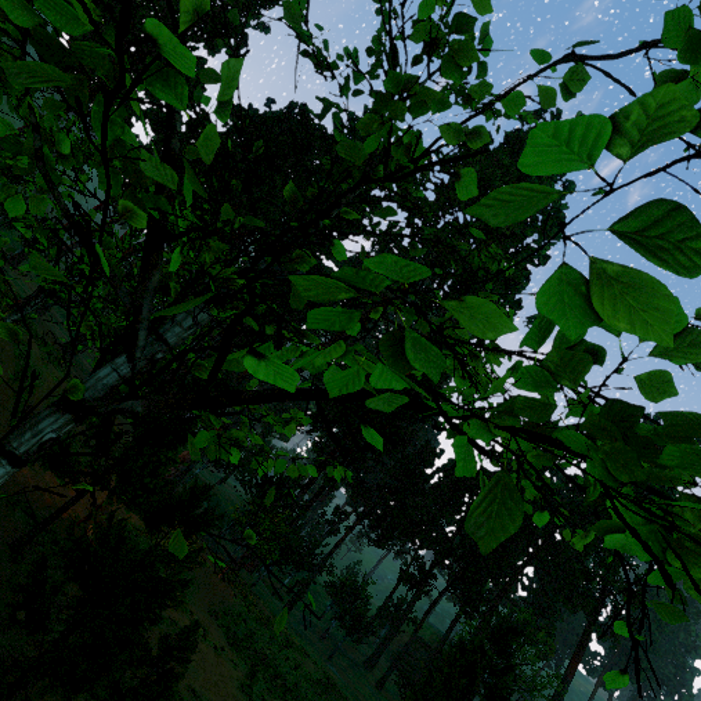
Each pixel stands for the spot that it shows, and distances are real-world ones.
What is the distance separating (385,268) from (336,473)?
22.7ft

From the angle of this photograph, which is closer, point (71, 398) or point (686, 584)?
point (686, 584)

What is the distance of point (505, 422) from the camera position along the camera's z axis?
3.63 meters

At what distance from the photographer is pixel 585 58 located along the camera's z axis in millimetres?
3551

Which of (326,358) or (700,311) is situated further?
(700,311)

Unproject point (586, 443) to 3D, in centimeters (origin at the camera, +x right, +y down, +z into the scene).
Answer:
(177, 69, 319)

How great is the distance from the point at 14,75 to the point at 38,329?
121ft

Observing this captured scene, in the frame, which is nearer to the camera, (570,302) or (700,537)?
(570,302)

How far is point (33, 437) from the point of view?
14.5ft

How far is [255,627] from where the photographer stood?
1058 inches

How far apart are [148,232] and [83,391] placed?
65.3 inches

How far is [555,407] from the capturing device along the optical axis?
10.7ft

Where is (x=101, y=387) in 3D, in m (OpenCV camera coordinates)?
(-2.57, 0.40, 4.71)

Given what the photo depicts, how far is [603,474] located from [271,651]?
27925 mm

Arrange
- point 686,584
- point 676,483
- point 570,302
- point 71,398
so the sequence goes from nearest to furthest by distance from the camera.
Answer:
point 570,302
point 686,584
point 676,483
point 71,398

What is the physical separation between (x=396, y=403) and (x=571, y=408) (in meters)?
2.79

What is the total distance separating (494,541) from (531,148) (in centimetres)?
174

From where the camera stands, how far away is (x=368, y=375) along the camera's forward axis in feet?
123

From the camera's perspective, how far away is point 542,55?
343cm

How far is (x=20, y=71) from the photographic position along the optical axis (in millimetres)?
2359

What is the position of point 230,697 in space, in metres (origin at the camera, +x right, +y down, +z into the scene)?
(-5.01, 14.61, 18.21)

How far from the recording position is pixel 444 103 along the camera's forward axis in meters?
4.00

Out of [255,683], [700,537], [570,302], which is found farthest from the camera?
[255,683]
